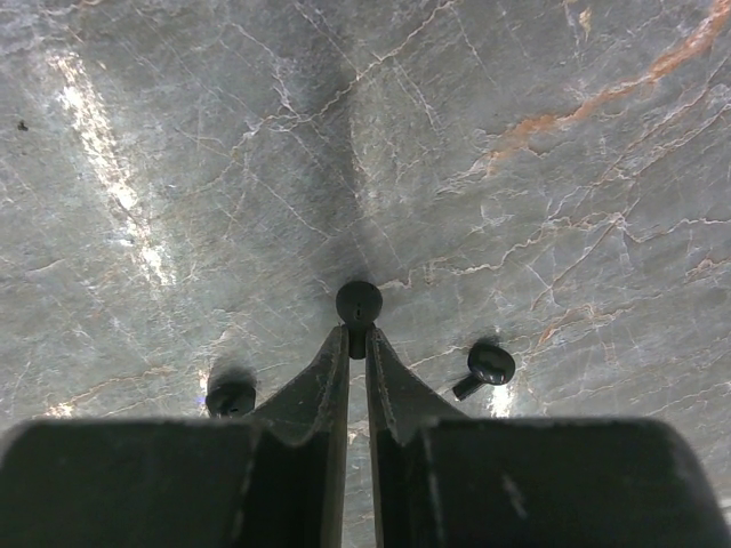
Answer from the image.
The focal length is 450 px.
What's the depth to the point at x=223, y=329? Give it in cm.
Depth: 15.6 cm.
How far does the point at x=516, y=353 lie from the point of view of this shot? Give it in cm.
It's 18.9 cm away.
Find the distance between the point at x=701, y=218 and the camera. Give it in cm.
The camera is 16.8 cm from the point at x=701, y=218.
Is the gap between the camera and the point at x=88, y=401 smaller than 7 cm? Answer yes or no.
No
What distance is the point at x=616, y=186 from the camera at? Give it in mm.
About 154 mm.
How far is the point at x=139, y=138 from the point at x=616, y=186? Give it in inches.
approx 6.0 in
